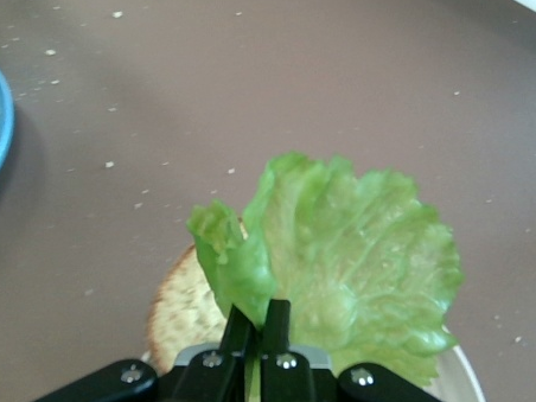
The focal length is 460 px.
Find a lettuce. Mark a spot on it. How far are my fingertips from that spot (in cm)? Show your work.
Where the fingertips would meet: at (263, 329), depth ≈ 16.4 cm
Lettuce: at (363, 257), depth ≈ 16.1 cm
Ahead = object depth − fingertip depth = 16.1 − 16.4 = -0.3 cm
Right of the fingertips ≈ 3.5 cm
Down from the fingertips ≈ -2.6 cm
Distance = √(ahead² + right² + down²) = √((-0.3)² + 3.5² + (-2.6)²) = 4.4 cm
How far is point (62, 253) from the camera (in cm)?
31.7
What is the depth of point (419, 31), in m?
0.427
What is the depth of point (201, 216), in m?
0.160
